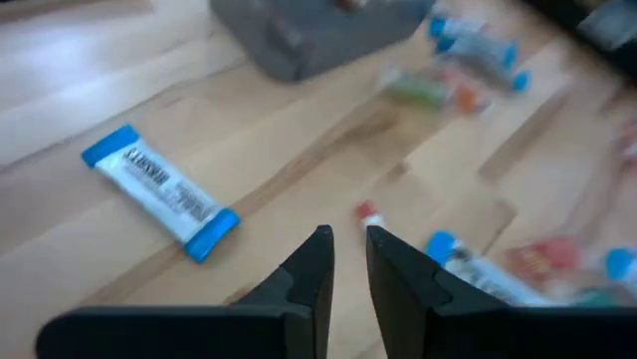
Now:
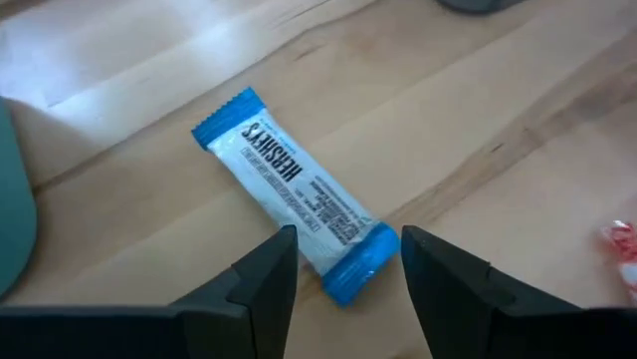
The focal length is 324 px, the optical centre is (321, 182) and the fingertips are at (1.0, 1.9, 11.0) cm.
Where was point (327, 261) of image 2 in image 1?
[189, 234]
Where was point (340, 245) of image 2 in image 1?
[197, 223]
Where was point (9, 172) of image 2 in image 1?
out of view
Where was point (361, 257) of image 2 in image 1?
[211, 229]
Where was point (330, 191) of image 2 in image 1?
[190, 189]
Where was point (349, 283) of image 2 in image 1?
[204, 247]
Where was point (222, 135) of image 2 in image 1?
[106, 157]
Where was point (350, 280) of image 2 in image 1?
[204, 245]
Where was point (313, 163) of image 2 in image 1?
[177, 172]
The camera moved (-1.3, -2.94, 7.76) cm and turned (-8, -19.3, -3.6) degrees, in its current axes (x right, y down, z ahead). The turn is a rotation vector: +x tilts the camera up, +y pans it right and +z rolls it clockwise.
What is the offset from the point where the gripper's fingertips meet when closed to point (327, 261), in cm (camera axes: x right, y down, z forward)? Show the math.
Match in image 1: (189, 234)
Lens distortion: small
With the camera's turn undone = (189, 234) rotated by (8, 19.3, 3.6) degrees = (304, 181)
Disparity in y = 181 - 261 = -80 px
Pixels from centre = 181 - 182 = -1 px
Depth = (focal length × move down - pixels from centre × move ahead) / disparity = (324 × (-2.94) - (-1) × 7.76) / (-80) = (-952.56 - (-7.76)) / (-80) = -944.8 / (-80) = 11.8 cm
Right of the camera = (x - centre x) × depth / focal length = (327 - 321) × 11.8 / 324 = 0.2 cm
Down from the camera = (y - centre y) × depth / focal length = (261 - 182) × 11.8 / 324 = 2.9 cm
From the fingertips = (right, down, depth) - fingertips = (0.2, 2.9, 11.8) - (1.0, 1.9, 11.0) = (-0.8, 1.0, 0.8) cm
Between the fingers? maybe
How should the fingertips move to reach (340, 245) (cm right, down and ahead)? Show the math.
Match in image 1: (197, 223)
Lens distortion: small
With the camera's turn undone = (197, 223) rotated by (8, 19.3, 3.6) degrees = (311, 172)
Disparity in y = 172 - 245 = -73 px
Pixels from centre = 172 - 182 = -10 px
Depth = (focal length × move down - pixels from centre × move ahead) / disparity = (324 × (-2.94) - (-10) × 7.76) / (-73) = (-952.56 - (-77.6)) / (-73) = -874.96 / (-73) = 12.0 cm
Right of the camera = (x - centre x) × depth / focal length = (340 - 321) × 12.0 / 324 = 0.7 cm
Down from the camera = (y - centre y) × depth / focal length = (245 - 182) × 12.0 / 324 = 2.3 cm
From the fingertips = (right, down, depth) - fingertips = (0.7, 2.3, 12.0) - (1.0, 1.9, 11.0) = (-0.3, 0.4, 1.0) cm
Between the fingers? maybe
